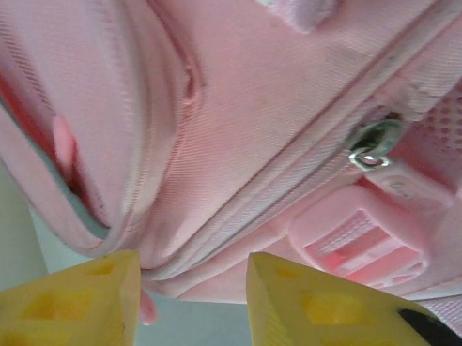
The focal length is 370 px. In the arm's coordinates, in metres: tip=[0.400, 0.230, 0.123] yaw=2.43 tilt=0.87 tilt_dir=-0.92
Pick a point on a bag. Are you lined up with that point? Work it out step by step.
Bag: at (139, 123)
Spot straight below the gripper: (194, 268)
Error right in the picture ≈ -0.024 m
Error up in the picture ≈ 0.034 m
Picture right, in the arm's axes = (cos(yaw), sin(yaw)) = (cos(2.43), sin(2.43)) = (-0.757, 0.653)
Picture up, in the arm's axes = (-sin(yaw), cos(yaw)) = (-0.653, -0.757)
Move = error right × picture right + error up × picture up = -0.024 × (-0.757, 0.653) + 0.034 × (-0.653, -0.757) = (-0.004, -0.041) m
Target = tip + move = (0.400, 0.230) + (-0.004, -0.041) = (0.396, 0.189) m
Distance to move = √((-0.004)² + (-0.041)²) = 0.041 m
Lined up (within 0.02 m)? 0.041 ≥ 0.02, so no
